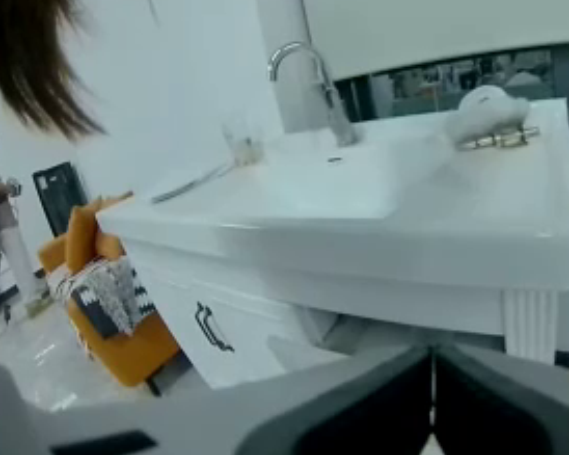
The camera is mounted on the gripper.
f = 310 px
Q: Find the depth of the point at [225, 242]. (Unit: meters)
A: 0.408 meters
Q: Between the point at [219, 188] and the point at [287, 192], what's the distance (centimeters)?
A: 20.6 centimeters
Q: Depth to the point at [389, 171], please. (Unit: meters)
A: 0.549 meters
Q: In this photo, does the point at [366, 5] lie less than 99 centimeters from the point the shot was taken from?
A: Yes
